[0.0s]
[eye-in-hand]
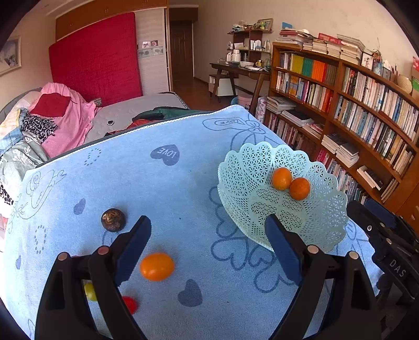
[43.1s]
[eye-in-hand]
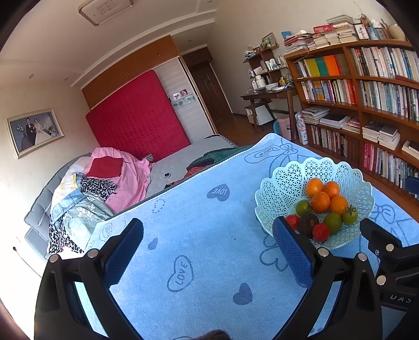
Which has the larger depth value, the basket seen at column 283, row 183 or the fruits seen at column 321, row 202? basket
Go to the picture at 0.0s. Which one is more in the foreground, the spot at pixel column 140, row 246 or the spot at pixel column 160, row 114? spot at pixel column 140, row 246
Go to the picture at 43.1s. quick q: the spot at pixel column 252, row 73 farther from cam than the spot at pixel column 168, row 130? no
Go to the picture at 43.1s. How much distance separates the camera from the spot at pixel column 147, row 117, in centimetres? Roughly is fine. 283
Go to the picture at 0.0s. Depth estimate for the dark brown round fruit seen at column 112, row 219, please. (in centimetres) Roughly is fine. 20
